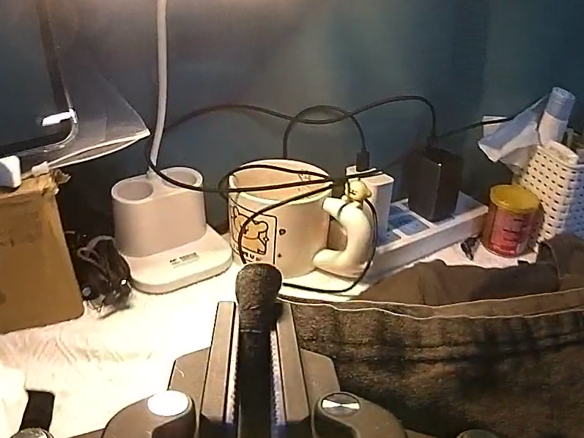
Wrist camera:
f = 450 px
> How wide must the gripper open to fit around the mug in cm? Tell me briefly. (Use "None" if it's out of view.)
Maybe 12.8 centimetres.
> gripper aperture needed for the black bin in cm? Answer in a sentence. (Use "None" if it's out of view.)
None
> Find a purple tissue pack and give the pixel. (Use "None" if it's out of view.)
None
